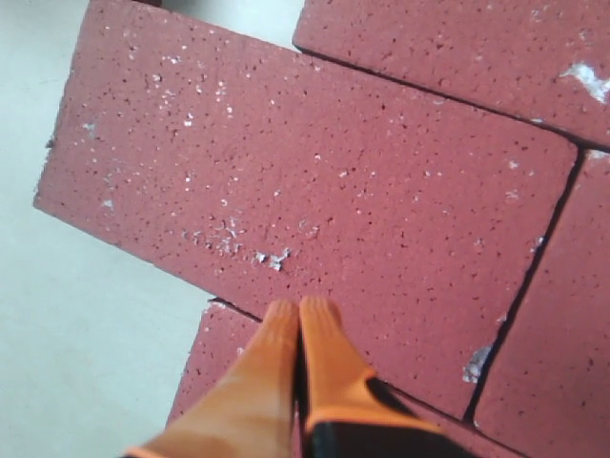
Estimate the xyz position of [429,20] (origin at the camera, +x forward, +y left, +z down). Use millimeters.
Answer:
(190, -50, -76)

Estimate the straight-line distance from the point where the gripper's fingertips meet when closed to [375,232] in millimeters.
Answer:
88

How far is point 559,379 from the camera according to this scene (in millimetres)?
179

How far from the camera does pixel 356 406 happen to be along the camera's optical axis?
0.072 meters

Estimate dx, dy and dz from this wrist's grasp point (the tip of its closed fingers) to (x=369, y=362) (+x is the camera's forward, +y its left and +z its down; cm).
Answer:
(8.2, -2.9, 3.4)

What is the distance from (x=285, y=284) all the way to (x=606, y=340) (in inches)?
4.98

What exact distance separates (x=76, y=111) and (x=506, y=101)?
8.15 inches

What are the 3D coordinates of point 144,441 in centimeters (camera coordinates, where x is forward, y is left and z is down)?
(30.1, 10.1, 14.7)

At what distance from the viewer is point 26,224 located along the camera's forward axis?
0.325 meters

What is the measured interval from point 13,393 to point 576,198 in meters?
0.371

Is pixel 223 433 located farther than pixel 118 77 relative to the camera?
No

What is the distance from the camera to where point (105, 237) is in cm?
24.3

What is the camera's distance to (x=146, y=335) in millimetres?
297

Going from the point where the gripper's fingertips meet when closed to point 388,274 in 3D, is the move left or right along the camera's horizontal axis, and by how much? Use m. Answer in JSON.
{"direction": "right", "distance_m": 0.036}

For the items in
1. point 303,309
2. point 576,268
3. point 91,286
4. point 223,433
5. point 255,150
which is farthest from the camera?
point 91,286

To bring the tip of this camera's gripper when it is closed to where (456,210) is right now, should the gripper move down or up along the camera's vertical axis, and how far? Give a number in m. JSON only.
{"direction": "up", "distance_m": 0.031}

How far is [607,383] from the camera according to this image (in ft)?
0.570

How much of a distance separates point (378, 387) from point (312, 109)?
148 mm

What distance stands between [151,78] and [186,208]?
6.6 cm

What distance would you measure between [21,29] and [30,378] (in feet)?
0.782

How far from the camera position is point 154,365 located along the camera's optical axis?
0.969 ft

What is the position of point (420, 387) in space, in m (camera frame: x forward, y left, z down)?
(0.196, -0.048, 0.074)

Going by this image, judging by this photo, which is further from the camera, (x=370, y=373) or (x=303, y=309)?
(x=303, y=309)

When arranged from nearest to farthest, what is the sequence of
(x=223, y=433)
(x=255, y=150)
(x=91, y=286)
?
(x=223, y=433) < (x=255, y=150) < (x=91, y=286)

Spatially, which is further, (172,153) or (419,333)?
(172,153)

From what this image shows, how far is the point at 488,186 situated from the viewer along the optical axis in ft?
0.607

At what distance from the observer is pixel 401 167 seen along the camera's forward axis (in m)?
0.195
